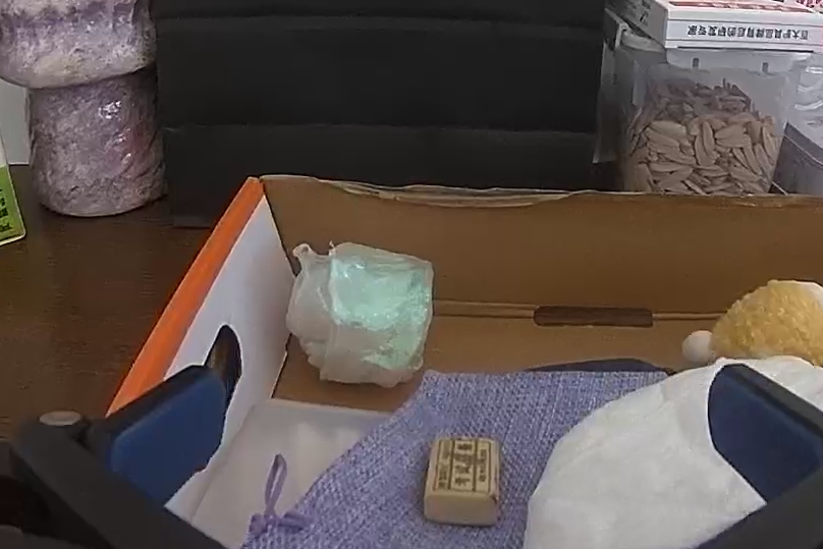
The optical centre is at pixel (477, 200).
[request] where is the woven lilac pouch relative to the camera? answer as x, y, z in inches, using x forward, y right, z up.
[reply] (8.6, -0.9, -3.4)
